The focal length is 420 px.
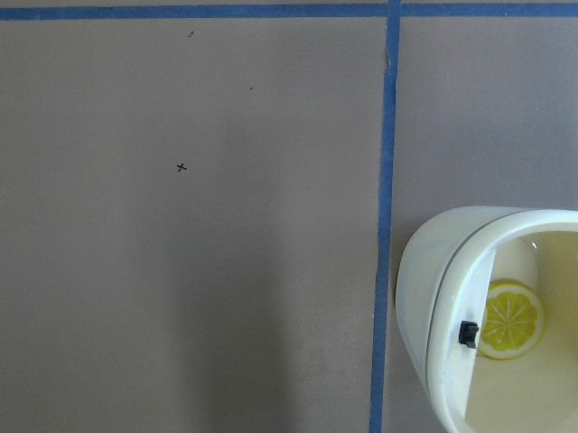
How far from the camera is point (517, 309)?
32.5 centimetres

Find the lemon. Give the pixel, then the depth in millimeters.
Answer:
(512, 319), 326 millimeters

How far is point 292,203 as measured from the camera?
0.339 meters

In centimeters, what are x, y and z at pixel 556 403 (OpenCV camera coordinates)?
(19.2, 13.6, 29.9)

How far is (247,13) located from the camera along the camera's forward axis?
1.085 ft

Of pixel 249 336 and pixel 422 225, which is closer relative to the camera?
pixel 422 225

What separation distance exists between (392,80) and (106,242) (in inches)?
10.58

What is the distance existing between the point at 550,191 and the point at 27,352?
456 mm

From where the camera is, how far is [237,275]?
0.347m

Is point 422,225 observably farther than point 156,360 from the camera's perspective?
No

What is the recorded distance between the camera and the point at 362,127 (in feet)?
1.085

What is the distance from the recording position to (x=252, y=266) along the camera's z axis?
0.345 metres

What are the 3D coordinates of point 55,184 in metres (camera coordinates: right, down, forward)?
(-0.197, -0.026, 0.350)

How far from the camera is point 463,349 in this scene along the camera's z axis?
21.0cm

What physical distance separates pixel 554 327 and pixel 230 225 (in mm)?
263

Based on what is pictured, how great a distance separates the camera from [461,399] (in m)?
0.212

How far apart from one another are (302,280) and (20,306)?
24.6cm

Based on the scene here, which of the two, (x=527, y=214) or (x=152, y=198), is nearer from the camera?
(x=527, y=214)
